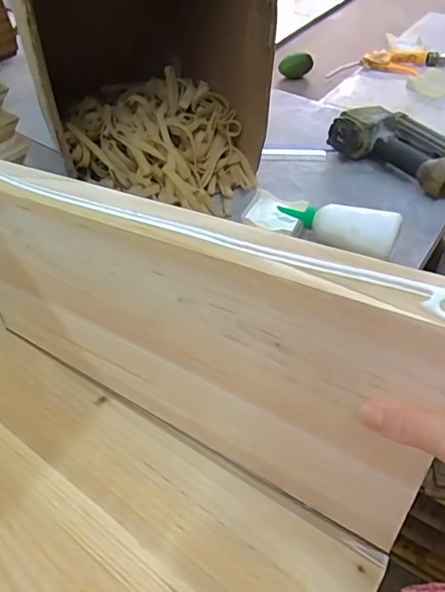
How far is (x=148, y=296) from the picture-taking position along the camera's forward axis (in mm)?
380

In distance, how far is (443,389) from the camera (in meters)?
0.289

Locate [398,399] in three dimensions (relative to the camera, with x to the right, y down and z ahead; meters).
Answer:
(0.104, 0.061, 0.307)

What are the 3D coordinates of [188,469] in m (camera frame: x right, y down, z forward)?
(-0.030, 0.149, 0.442)

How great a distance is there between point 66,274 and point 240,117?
0.398 m

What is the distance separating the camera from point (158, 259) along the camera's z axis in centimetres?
35.3

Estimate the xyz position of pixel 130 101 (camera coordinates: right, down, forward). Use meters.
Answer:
(-0.138, -0.291, 0.730)

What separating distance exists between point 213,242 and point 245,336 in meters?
0.071

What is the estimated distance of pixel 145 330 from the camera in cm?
40.6

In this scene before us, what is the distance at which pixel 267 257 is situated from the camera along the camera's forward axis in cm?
31.0

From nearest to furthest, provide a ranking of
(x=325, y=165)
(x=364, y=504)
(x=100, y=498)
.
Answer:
(x=364, y=504)
(x=100, y=498)
(x=325, y=165)

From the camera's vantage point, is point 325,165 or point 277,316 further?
point 325,165

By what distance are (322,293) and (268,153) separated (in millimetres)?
546

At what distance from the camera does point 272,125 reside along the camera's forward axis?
84.6 cm

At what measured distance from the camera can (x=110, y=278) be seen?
392 millimetres

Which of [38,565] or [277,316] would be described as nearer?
[277,316]

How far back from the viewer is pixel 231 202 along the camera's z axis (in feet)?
2.312

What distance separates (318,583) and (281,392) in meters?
0.150

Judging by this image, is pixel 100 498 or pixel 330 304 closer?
pixel 330 304

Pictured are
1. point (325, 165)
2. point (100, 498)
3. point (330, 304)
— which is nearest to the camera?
point (330, 304)

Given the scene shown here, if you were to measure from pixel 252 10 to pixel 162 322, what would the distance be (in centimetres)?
44.2

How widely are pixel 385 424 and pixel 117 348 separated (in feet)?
0.764

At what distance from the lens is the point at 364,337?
0.980 feet
